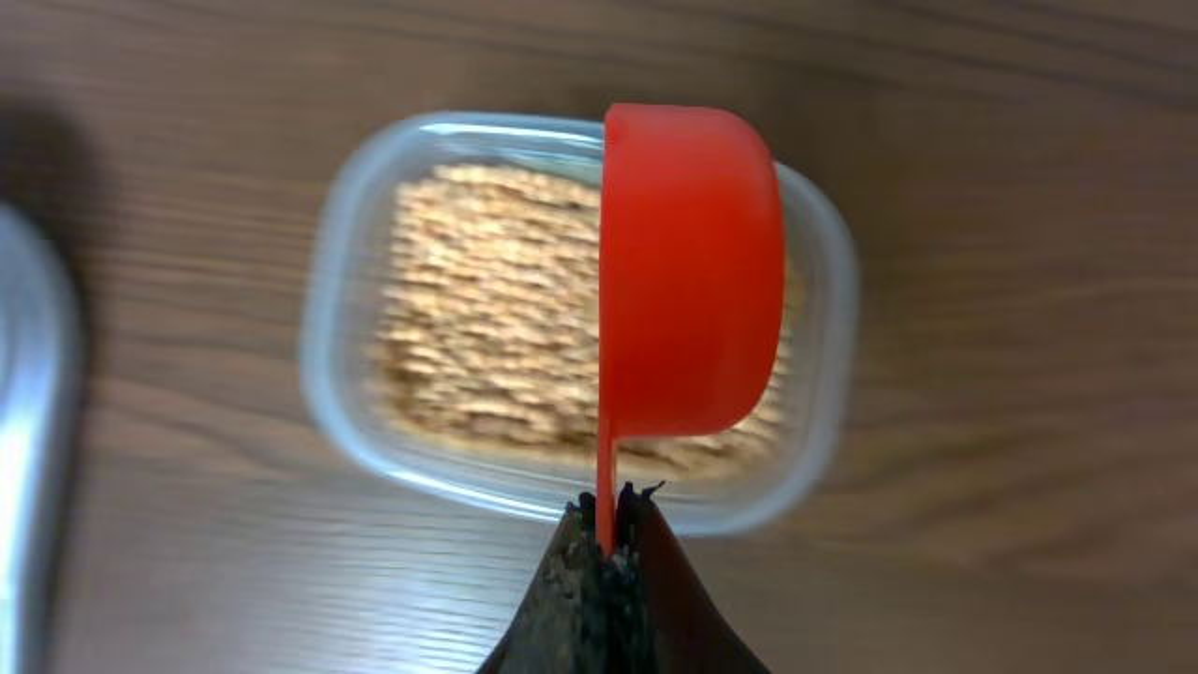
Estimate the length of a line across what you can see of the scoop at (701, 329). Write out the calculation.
Actual size ≈ 2.9 cm
Endpoints: (600, 328), (780, 331)
Size in pixels = √((780 − 600)² + (331 − 328)²) = 180 px
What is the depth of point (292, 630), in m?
0.25
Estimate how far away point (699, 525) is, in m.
0.18
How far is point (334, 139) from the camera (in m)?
0.26
